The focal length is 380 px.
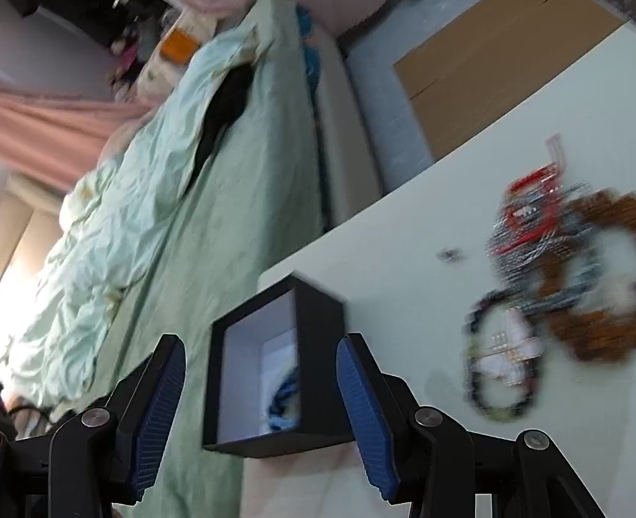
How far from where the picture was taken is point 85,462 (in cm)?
5.6

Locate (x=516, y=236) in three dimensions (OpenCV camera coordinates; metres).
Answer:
(0.113, -0.012, 0.196)

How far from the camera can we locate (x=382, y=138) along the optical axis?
107.8cm

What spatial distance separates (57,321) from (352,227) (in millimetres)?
1067

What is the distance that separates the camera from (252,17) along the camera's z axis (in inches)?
43.72

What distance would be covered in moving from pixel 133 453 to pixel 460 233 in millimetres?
231

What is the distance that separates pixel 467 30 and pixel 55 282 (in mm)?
1579

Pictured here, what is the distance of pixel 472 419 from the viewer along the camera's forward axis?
186 mm

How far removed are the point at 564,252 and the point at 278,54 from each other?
0.831 metres

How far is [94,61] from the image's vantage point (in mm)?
1892

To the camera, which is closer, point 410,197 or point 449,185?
point 449,185

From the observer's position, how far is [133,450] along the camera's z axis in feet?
0.214

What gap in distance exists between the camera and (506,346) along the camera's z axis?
0.192 m

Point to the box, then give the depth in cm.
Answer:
(318,317), 26.0 cm

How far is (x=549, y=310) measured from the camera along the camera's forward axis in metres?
0.174

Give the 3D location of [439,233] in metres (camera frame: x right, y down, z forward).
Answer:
(0.085, -0.017, 0.259)

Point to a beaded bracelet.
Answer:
(607, 273)

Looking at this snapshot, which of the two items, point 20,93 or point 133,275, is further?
point 20,93

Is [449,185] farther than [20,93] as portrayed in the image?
No
